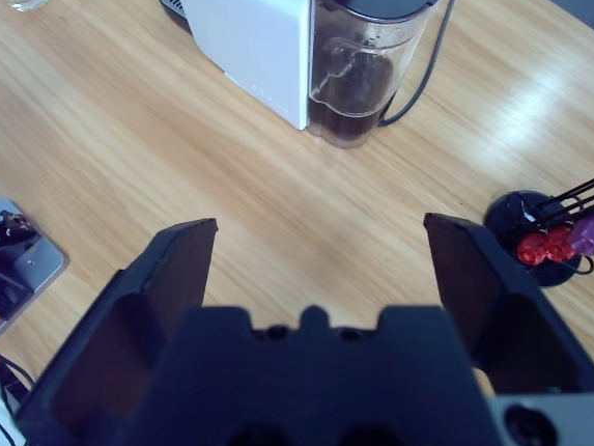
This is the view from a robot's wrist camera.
I'm checking: the surface at (486,81) further than 83 centimeters from the camera?
Options: Yes | No
Answer: No
Could you estimate how much farther the surface at (233,36) is from the camera than the surface at (340,32)?
Options: 9 centimeters | 42 centimeters | 20 centimeters
Answer: 9 centimeters
For my depth test, please say which of the surface at (593,102) and the surface at (348,288) is the farther object.
Options: the surface at (348,288) | the surface at (593,102)
Answer: the surface at (593,102)
Range to the surface at (249,99)?
Options: 79 centimeters | 39 centimeters | 19 centimeters | 10 centimeters
Answer: 39 centimeters
What distance separates the surface at (270,54) from the camera?
Options: 30 centimeters | 52 centimeters | 90 centimeters
Answer: 30 centimeters
How far off is the surface at (486,81) from the surface at (340,32)?
Options: 28 centimeters | 58 centimeters
Answer: 28 centimeters
